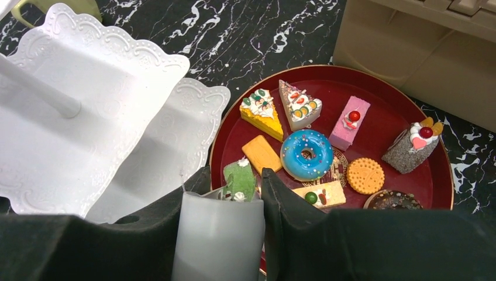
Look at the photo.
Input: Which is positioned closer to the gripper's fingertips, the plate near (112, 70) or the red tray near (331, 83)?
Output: plate
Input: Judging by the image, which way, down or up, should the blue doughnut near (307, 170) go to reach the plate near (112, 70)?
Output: up
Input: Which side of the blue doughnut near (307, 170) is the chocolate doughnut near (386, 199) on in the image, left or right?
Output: right
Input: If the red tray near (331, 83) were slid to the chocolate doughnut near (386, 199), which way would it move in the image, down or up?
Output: down
